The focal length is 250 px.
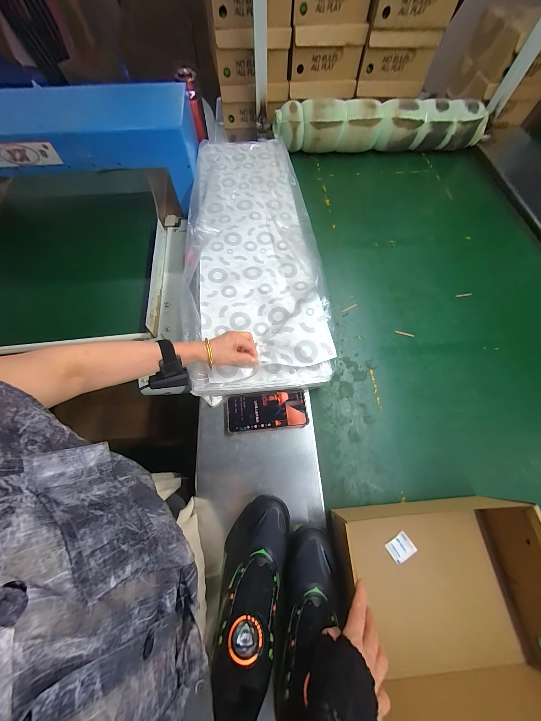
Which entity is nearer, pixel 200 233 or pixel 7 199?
pixel 200 233

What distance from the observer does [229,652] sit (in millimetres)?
285

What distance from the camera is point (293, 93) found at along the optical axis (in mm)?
954

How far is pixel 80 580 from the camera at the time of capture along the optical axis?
16.0 centimetres

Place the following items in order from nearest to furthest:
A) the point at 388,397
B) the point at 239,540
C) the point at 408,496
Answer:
1. the point at 239,540
2. the point at 408,496
3. the point at 388,397

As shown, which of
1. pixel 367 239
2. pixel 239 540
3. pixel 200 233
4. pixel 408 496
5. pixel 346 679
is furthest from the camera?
pixel 367 239

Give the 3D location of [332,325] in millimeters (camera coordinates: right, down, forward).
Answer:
(140, -79, 559)

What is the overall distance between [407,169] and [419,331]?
74.6cm

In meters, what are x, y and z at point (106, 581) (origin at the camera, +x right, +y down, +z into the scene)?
(-0.112, 0.151, 0.169)

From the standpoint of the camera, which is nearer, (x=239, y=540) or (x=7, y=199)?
(x=239, y=540)

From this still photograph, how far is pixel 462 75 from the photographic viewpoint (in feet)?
3.56

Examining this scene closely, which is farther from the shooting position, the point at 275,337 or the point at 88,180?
the point at 88,180

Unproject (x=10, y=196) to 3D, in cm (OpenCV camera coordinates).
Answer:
(-98.8, -62.3, 94.0)

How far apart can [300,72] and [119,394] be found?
135.4cm

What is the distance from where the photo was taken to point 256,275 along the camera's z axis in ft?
2.03

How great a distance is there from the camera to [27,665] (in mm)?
131

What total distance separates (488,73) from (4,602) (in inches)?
73.11

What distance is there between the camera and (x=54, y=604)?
0.14 metres

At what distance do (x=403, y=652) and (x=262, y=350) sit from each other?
56.2cm

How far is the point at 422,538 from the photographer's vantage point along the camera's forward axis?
1.549 ft

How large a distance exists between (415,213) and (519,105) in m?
0.76

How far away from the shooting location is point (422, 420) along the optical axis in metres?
0.55

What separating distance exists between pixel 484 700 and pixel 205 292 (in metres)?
0.81
